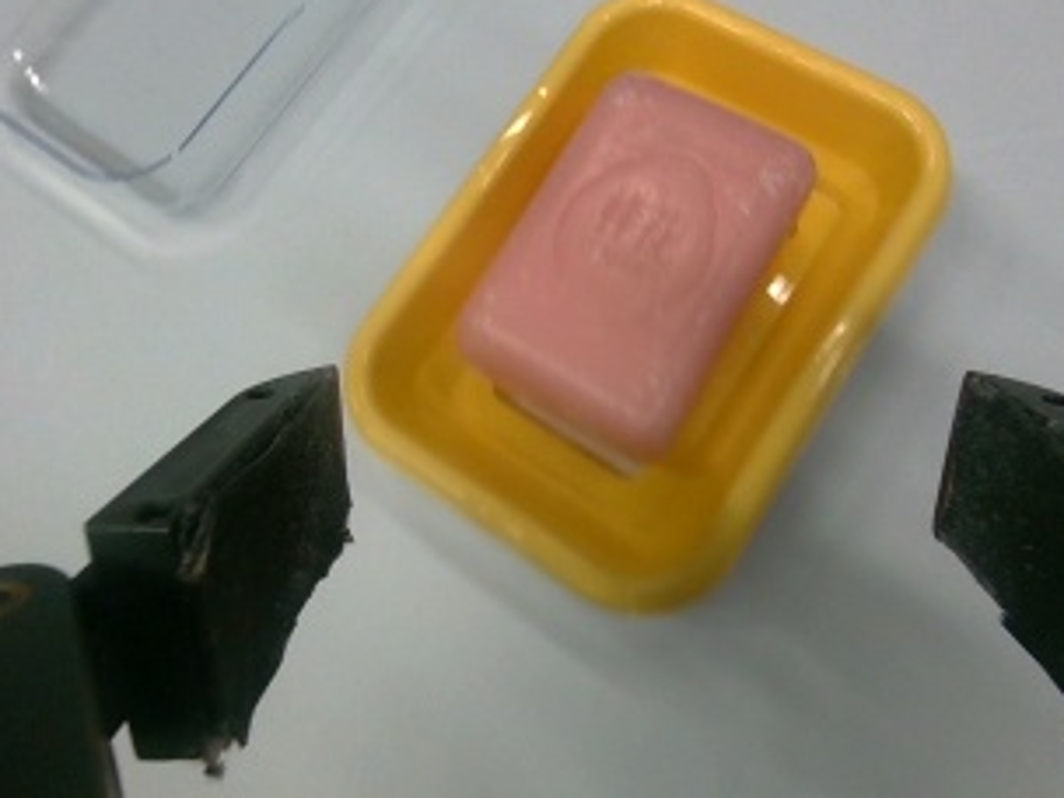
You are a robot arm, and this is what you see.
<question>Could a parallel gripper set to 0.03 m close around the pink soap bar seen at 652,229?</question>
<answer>No</answer>
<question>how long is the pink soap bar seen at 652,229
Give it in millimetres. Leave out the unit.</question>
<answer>78</answer>
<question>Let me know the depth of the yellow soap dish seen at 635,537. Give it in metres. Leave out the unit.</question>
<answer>0.166</answer>
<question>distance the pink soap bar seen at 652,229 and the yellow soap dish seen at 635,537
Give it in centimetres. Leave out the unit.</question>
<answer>6.6</answer>
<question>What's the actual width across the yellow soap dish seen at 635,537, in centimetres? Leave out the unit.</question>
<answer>9.3</answer>
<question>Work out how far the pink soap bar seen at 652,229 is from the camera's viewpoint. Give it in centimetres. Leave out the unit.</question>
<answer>16.1</answer>
